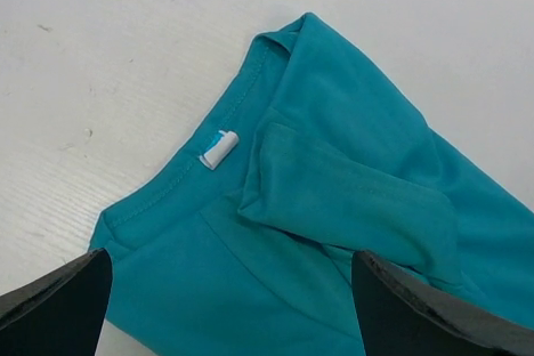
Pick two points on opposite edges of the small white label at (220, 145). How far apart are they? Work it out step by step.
Real size ≈ 2.6 cm
Endpoints: (204, 165), (232, 132)
Size in pixels = √((232 - 204)² + (165 - 132)²) = 43 px
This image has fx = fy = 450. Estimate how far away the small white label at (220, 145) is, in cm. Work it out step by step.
Distance = focal length · real size / size in pixels = 450 · 2.6 / 43 = 27.2 cm
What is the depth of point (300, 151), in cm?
27.5
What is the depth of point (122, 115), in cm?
28.2
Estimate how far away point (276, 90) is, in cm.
28.5
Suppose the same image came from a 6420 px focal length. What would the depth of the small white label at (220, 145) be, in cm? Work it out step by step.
Distance = focal length · real size / size in pixels = 6420 · 2.6 / 43 = 388.2 cm
